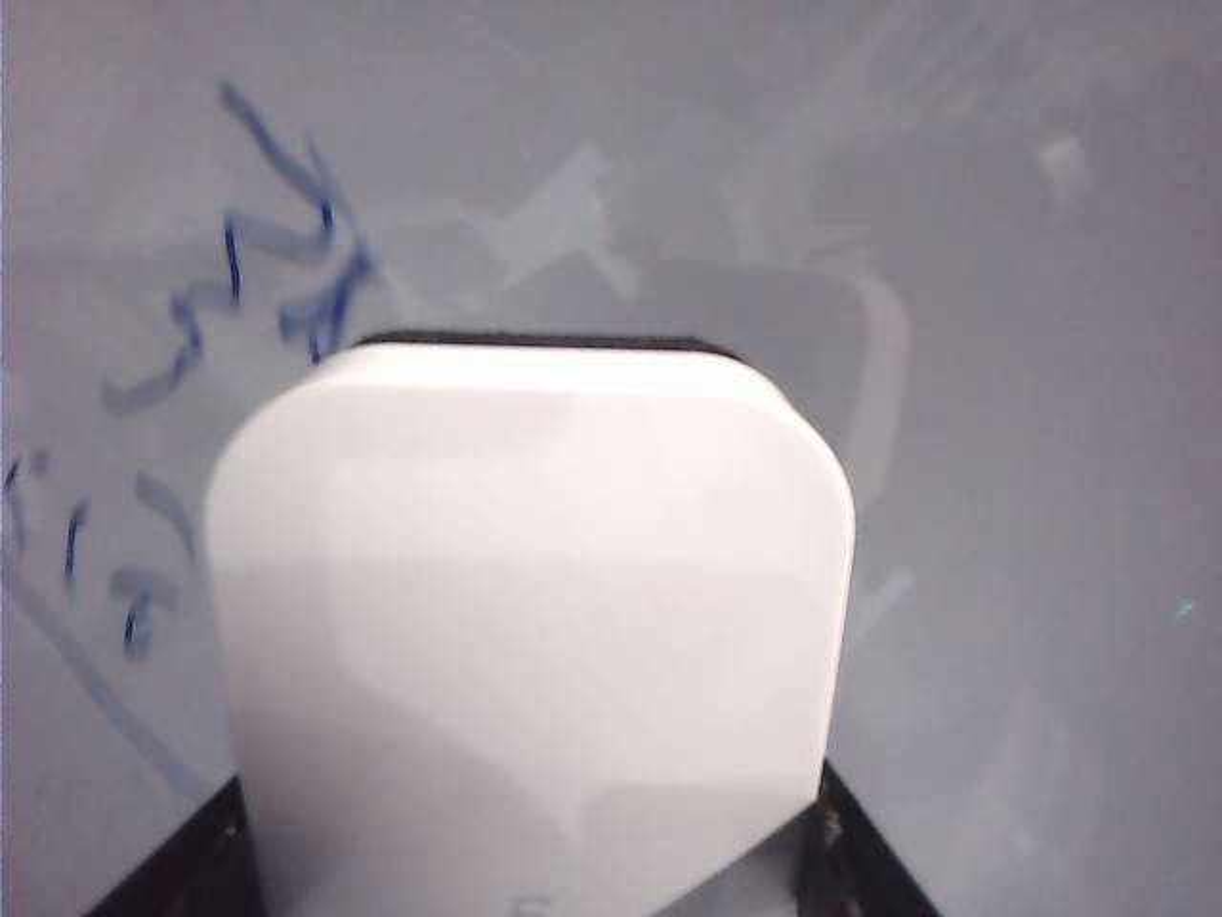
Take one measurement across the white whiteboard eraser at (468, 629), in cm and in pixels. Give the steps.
Physical span ≈ 6.0 cm
Endpoints: (222, 629), (841, 629)
Span in the image = 841 - 222 = 619 px
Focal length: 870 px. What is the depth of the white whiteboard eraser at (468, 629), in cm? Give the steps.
Distance = focal length × physical span / span in the image = 870 × 6.0 / 619 = 8.4 cm
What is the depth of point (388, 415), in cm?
7.9
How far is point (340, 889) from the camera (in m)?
0.090
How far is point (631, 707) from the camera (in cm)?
8.7
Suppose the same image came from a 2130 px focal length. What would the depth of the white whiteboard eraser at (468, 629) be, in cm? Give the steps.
Distance = focal length × physical span / span in the image = 2130 × 6.0 / 619 = 20.6 cm
